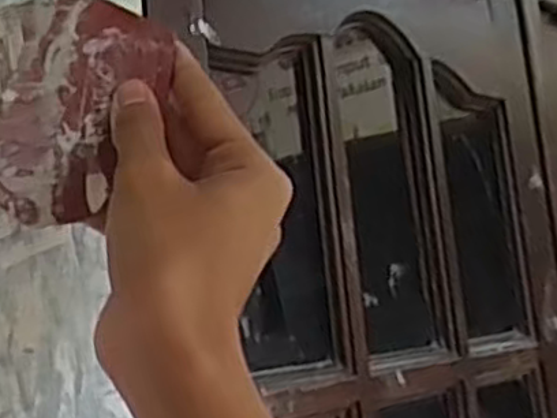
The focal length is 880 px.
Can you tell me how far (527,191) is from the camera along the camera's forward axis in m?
0.85

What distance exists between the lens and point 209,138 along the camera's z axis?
351mm

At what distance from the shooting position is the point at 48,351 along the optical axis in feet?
1.27

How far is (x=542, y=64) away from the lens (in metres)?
0.88

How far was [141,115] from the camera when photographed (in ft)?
1.12

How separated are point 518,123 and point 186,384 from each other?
0.62 metres

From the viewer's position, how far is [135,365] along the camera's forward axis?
0.992 feet

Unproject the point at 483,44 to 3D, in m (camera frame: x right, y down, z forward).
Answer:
(0.168, -0.143, 0.811)

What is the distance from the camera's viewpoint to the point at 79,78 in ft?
1.17

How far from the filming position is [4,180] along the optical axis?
34.7 cm

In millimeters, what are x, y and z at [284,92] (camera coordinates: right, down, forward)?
(2, -82, 629)

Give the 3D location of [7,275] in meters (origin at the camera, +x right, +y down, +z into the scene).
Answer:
(-0.117, 0.030, 0.373)

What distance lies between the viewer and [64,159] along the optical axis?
352 mm

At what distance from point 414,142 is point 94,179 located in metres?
0.42
